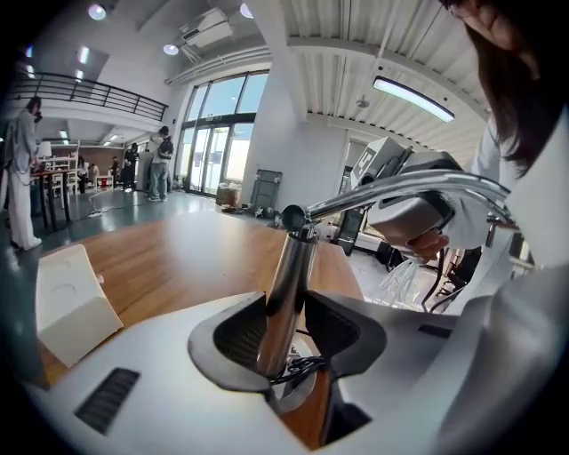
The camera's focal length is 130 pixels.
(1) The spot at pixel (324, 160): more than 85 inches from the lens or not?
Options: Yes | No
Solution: Yes
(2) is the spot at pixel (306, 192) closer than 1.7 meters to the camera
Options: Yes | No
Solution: No
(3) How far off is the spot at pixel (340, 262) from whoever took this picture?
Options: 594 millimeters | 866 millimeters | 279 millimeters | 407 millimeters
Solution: 594 millimeters
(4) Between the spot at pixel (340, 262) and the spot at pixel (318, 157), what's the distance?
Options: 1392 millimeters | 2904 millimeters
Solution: 2904 millimeters
